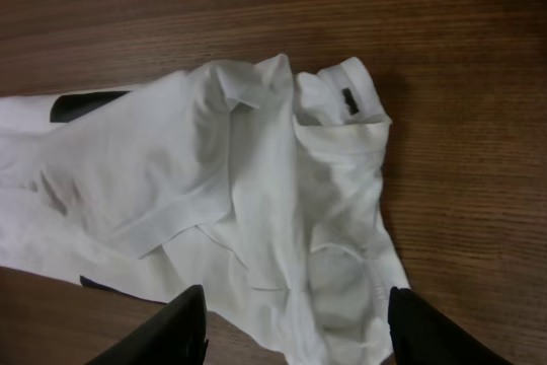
- How far ahead, along the approach direction, is the white cloth at [205, 186] from the gripper fingers?
- 3.4 inches
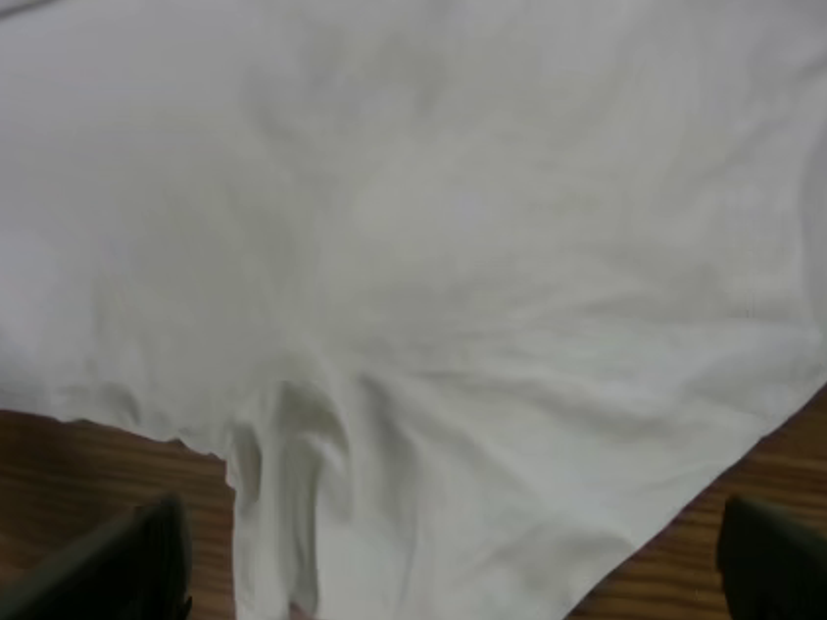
- How far ahead, along the approach direction, is the white cloth at [420, 218] from the gripper fingers?
- 5.9 inches
